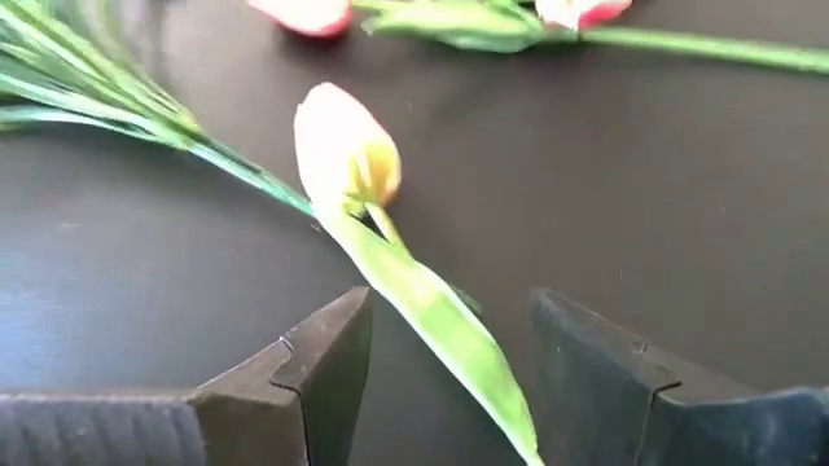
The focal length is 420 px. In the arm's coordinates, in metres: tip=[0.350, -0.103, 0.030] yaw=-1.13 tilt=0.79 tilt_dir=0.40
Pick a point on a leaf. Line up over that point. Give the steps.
Leaf: at (442, 319)
Where the gripper would land: (449, 326)
Gap right in the picture ≈ -0.002 m
Gap up in the picture ≈ 0.002 m
Picture right, in the arm's axes = (cos(yaw), sin(yaw)) = (cos(-1.13), sin(-1.13)) = (0.427, -0.904)
Picture up, in the arm's axes = (-sin(yaw), cos(yaw)) = (0.904, 0.427)
Move = gap right × picture right + gap up × picture up = -0.002 × (0.427, -0.904) + 0.002 × (0.904, 0.427) = (0.001, 0.003) m
Goal = tip + move = (0.350, -0.103) + (0.001, 0.003) = (0.351, -0.100) m
Distance to move = √(0.001² + 0.003²) = 0.003 m
Lined up before the move (within 0.02 m)? 0.003 < 0.02, so yes
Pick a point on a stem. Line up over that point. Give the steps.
Stem: at (786, 57)
Where the gripper would land: (449, 326)
Gap right in the picture ≈ 0.166 m
Gap up in the picture ≈ 0.132 m
Picture right, in the arm's axes = (cos(yaw), sin(yaw)) = (cos(-1.13), sin(-1.13)) = (0.427, -0.904)
Picture up, in the arm's axes = (-sin(yaw), cos(yaw)) = (0.904, 0.427)
Move = gap right × picture right + gap up × picture up = 0.166 × (0.427, -0.904) + 0.132 × (0.904, 0.427) = (0.190, -0.094) m
Goal = tip + move = (0.350, -0.103) + (0.190, -0.094) = (0.540, -0.197) m
Distance to move = √(0.190² + (-0.094)²) = 0.212 m
Lined up before the move (within 0.02 m)? 0.212 ≥ 0.02, so no
